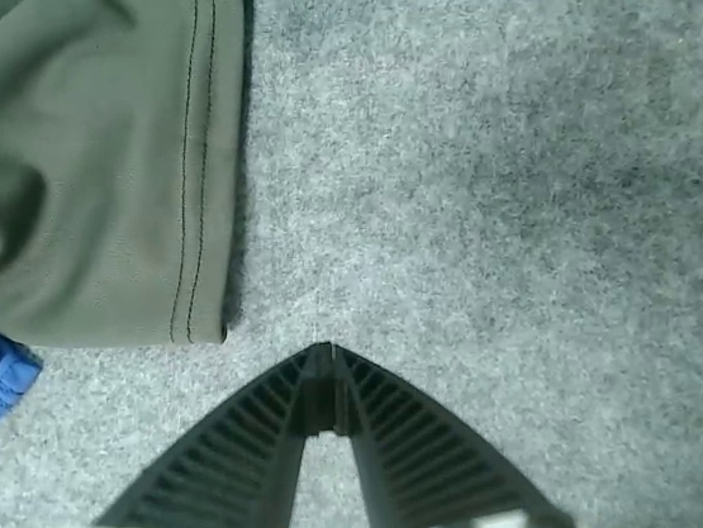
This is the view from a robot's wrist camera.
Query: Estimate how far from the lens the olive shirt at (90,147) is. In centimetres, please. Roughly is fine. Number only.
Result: 21
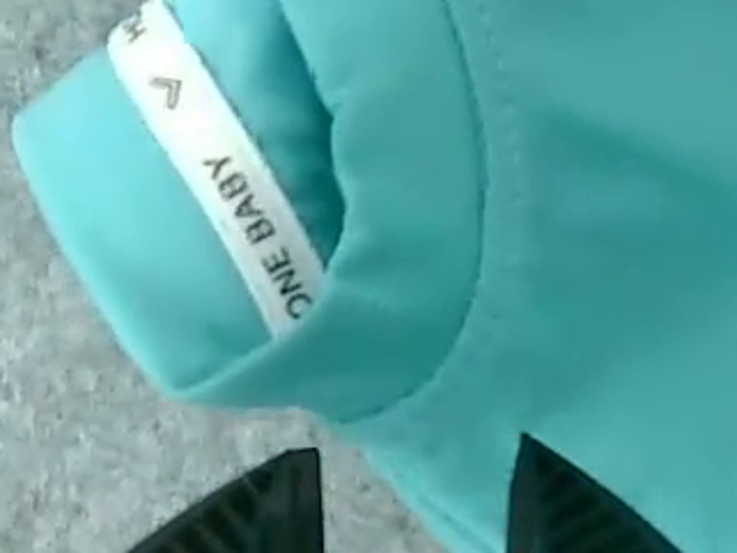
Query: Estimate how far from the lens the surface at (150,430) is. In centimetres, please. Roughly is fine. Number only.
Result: 18
